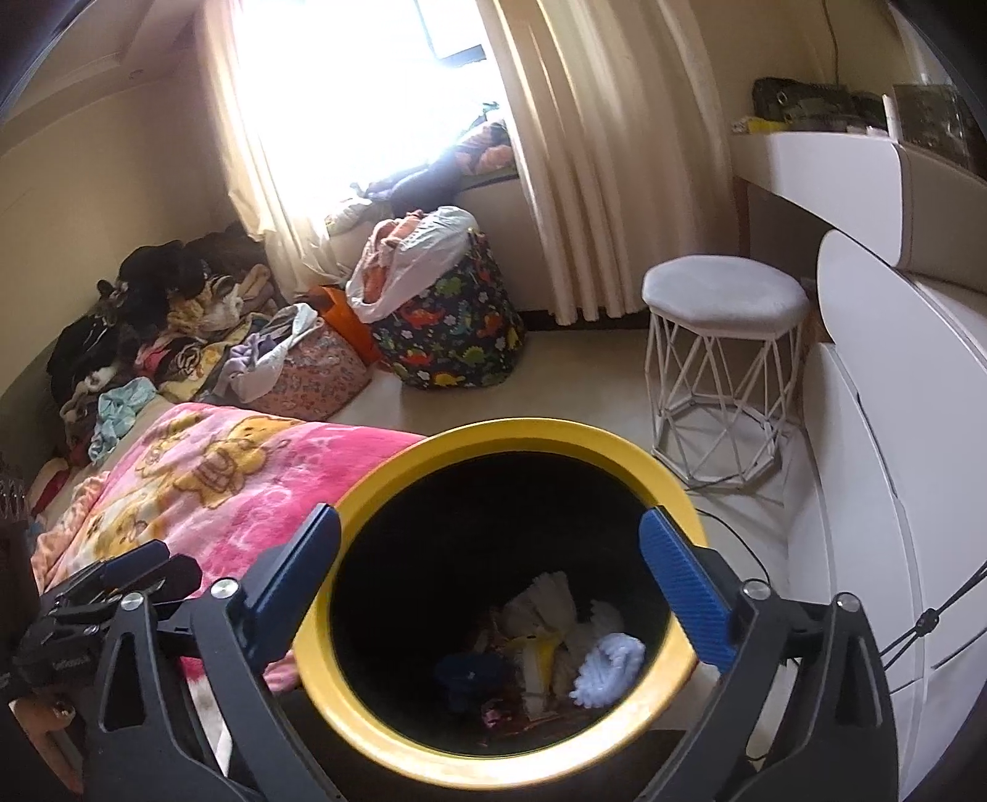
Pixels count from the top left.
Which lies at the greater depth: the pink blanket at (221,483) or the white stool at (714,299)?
the white stool
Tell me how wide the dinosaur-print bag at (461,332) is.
50.5 centimetres
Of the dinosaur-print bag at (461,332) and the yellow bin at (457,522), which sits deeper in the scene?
the dinosaur-print bag
